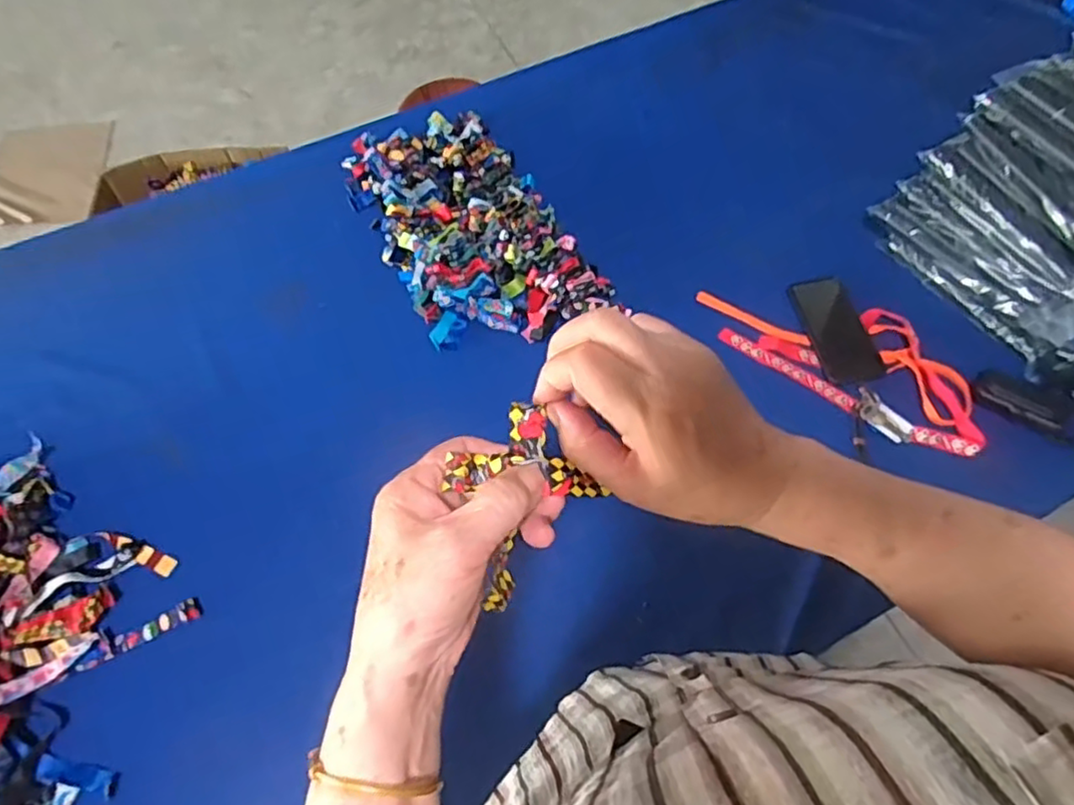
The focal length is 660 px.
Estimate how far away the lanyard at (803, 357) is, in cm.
88.7
